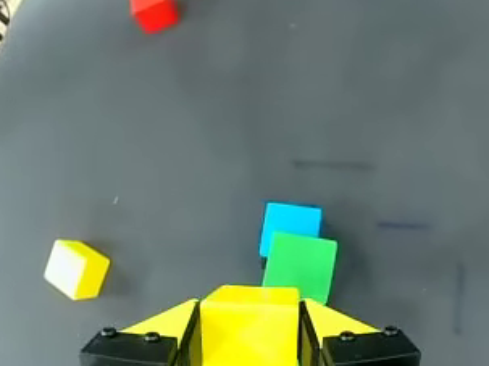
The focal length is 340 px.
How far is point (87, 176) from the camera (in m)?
0.237
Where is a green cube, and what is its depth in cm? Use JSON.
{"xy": [300, 260], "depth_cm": 14.9}
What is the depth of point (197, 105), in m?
0.238
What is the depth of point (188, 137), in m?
0.233
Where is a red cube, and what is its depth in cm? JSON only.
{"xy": [152, 7], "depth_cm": 23.3}
